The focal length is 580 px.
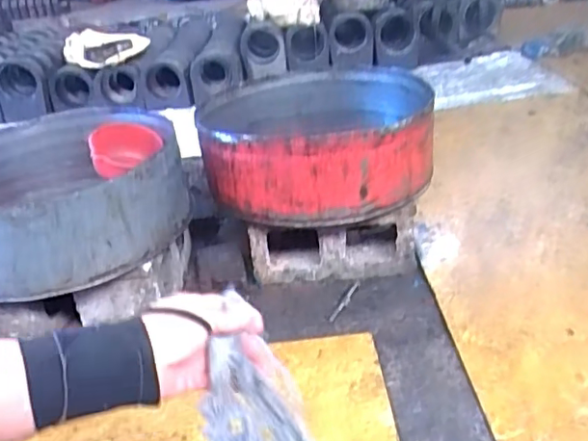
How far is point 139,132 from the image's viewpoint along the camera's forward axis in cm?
145.3

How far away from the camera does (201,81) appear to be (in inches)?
112.77

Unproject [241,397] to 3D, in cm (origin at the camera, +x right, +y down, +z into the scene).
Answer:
(-4.1, 13.7, 45.2)

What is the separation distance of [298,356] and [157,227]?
1.278 feet

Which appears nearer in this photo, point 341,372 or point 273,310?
point 341,372

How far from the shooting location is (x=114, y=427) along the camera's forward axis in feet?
3.453

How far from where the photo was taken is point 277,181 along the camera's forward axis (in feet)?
3.926

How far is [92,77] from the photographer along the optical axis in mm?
2706

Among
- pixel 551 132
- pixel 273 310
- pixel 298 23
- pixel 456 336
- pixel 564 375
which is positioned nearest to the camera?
pixel 564 375

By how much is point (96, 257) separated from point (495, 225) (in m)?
0.951

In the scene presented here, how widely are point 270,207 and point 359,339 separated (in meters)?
0.330

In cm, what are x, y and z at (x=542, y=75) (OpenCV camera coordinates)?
(106.5, -62.2, 250.1)

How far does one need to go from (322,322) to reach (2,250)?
64.0 cm

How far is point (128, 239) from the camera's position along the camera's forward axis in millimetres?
1160

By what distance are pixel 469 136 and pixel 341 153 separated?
1032 millimetres

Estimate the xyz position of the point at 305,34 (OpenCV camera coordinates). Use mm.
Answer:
(53, -898, 2808)

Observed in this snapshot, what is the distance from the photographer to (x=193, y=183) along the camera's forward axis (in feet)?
5.871

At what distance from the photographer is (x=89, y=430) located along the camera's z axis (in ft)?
3.404

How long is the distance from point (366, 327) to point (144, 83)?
1.975m

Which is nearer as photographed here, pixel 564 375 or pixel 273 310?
pixel 564 375

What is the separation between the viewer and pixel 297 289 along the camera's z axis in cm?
135.4

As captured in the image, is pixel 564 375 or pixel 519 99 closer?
pixel 564 375

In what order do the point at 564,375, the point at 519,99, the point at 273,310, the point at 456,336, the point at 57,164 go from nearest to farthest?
the point at 564,375
the point at 456,336
the point at 273,310
the point at 57,164
the point at 519,99
